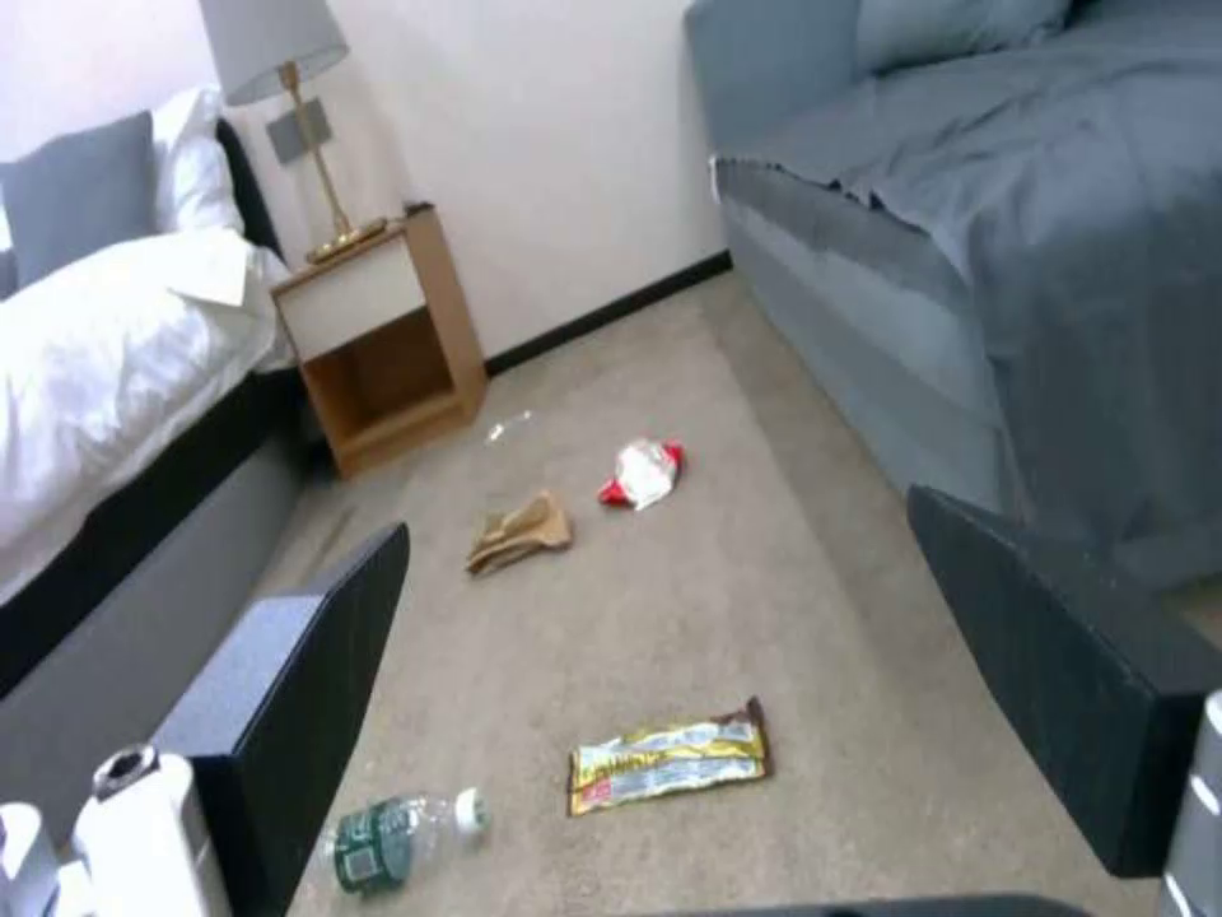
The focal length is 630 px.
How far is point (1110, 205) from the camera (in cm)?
42.3
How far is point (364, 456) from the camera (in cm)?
177.4
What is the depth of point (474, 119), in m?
1.822
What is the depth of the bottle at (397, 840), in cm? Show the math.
Physical span ≈ 15.8 cm
Opposite edges: (331, 866), (485, 807)
Apparent span = sqrt((485 - 331)^2 + (866 - 807)^2) = 165 px
Distance from the camera = focal length * physical span / apparent span = 630 * 15.8 / 165 = 60.3 cm
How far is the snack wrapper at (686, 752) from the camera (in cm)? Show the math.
Physical span ≈ 19.7 cm
Opposite edges: (571, 776), (765, 736)
Apparent span = sqrt((765 - 571)^2 + (776 - 736)^2) = 198 px
Distance from the camera = focal length * physical span / apparent span = 630 * 19.7 / 198 = 62.7 cm
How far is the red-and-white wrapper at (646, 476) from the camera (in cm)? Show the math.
Physical span ≈ 10.0 cm
Opposite edges: (616, 461), (672, 489)
Apparent span = sqrt((672 - 616)^2 + (489 - 461)^2) = 63 px
Distance from the camera = focal length * physical span / apparent span = 630 * 10.0 / 63 = 100.0 cm
